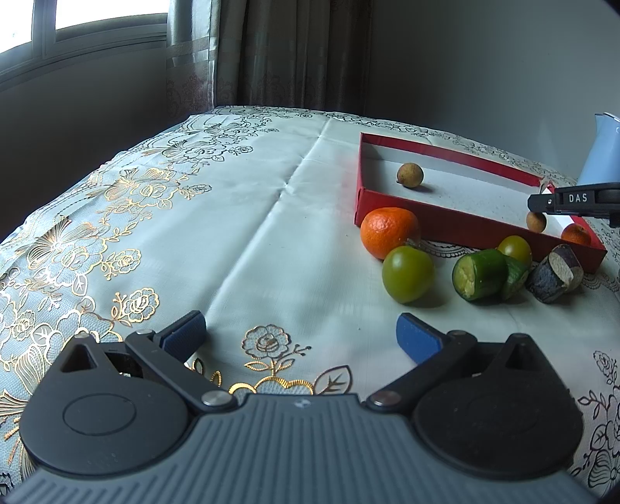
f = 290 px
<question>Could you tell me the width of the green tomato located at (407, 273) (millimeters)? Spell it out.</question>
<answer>thirty-four millimetres</answer>
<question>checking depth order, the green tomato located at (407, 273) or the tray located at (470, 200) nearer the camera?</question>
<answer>the green tomato</answer>
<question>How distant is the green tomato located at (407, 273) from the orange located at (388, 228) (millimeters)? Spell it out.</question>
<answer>thirty-nine millimetres</answer>
